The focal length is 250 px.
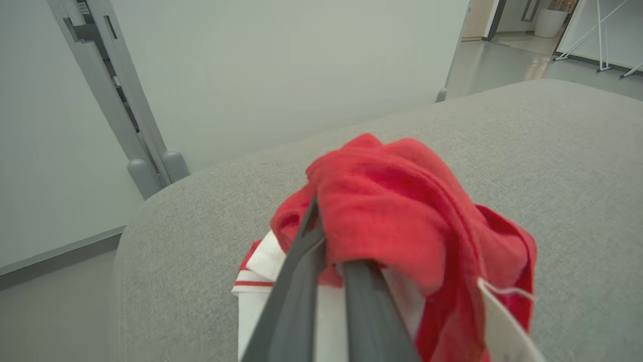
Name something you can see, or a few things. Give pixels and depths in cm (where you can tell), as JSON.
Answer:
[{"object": "large grey fabric-upholstered seat", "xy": [552, 150], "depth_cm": 31.1}, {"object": "white care label", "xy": [502, 321]}]

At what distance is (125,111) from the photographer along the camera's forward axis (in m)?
0.470

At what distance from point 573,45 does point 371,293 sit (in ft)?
13.532

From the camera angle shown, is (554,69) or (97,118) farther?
(554,69)

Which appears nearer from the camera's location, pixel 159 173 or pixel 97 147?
pixel 97 147

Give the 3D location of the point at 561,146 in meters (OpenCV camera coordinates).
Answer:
(0.324, -0.045, 0.321)

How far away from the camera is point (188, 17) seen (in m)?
0.441

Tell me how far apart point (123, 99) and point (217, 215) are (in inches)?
15.66

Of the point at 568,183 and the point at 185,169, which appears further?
the point at 185,169

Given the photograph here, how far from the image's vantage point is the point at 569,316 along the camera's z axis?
0.155 meters

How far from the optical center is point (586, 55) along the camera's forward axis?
2573 mm

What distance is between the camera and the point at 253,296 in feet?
0.544

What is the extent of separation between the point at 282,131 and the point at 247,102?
12.5cm

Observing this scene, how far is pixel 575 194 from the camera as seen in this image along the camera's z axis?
0.246 meters

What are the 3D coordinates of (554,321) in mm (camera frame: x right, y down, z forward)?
(153, 93, 154)

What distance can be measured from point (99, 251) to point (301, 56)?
27.48 inches

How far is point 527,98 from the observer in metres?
0.464

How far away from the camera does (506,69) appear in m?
2.372
